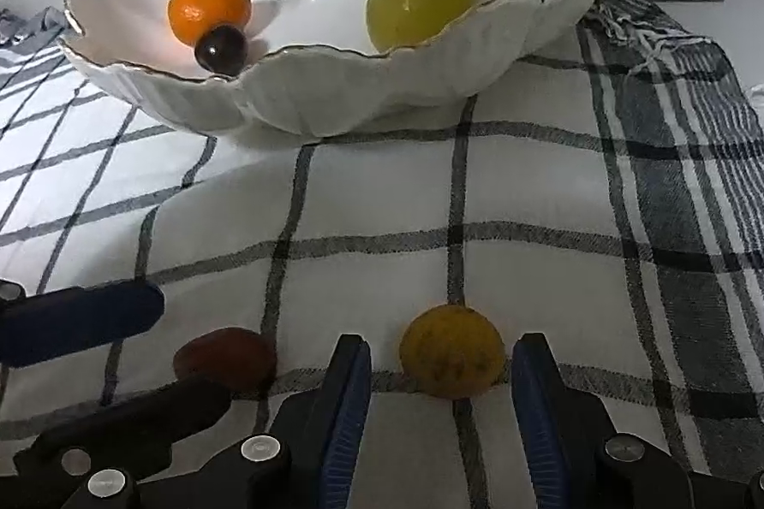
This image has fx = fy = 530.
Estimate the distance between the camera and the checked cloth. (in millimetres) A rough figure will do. 183 millimeters
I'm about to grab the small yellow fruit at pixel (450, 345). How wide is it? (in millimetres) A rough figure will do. 25 millimeters
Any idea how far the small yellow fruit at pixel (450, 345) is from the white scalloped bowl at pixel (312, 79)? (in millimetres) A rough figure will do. 84 millimeters
